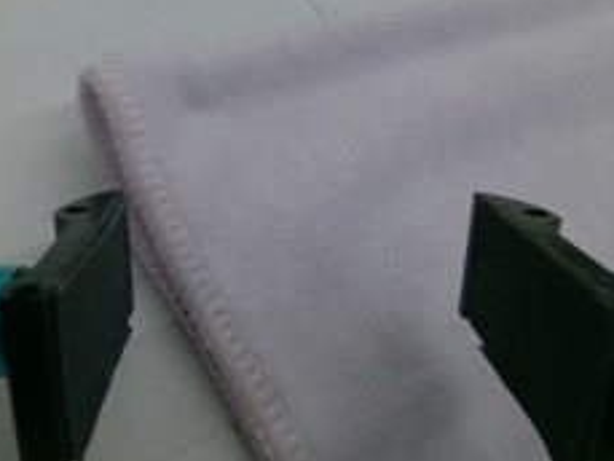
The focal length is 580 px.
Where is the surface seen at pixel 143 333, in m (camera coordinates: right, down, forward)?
(-0.030, 0.019, 0.103)

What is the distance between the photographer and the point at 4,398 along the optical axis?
0.264 feet

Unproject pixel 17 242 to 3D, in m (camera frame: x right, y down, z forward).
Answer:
(-0.055, 0.002, 0.105)

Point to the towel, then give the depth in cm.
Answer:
[481, 151], 16.1 cm

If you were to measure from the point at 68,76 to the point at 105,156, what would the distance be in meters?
0.038

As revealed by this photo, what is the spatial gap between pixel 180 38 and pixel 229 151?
0.049 m

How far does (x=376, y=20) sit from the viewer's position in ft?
0.574

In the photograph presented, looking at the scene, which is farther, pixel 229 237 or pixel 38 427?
pixel 229 237

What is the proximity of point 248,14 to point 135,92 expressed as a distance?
0.227ft

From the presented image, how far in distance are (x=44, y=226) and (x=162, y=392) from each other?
0.131ft

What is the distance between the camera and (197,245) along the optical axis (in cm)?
9.7

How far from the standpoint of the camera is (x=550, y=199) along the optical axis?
15.8 centimetres

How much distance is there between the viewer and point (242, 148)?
121 mm

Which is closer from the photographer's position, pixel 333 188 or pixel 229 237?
pixel 229 237

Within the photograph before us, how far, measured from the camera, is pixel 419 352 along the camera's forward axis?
12.1 cm

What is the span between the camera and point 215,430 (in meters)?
0.100

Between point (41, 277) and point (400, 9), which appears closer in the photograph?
point (41, 277)

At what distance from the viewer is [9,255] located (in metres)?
0.104
